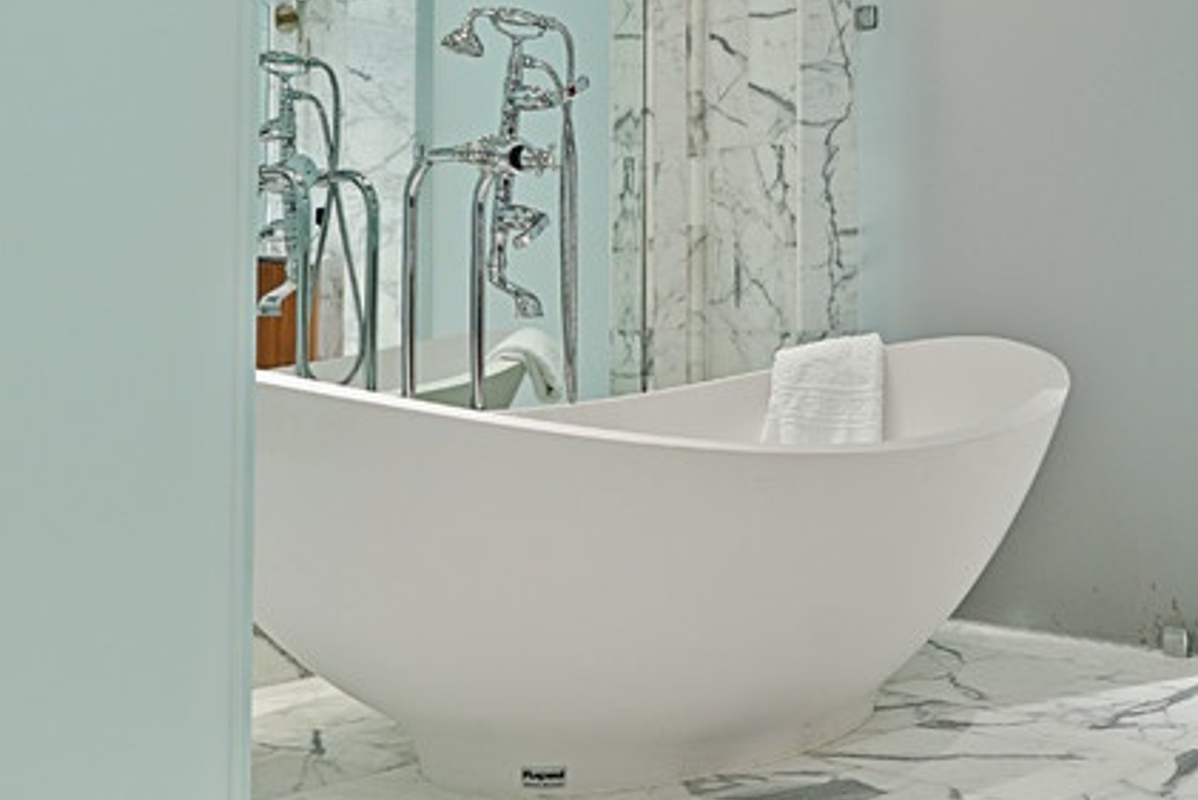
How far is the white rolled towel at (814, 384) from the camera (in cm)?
322.3
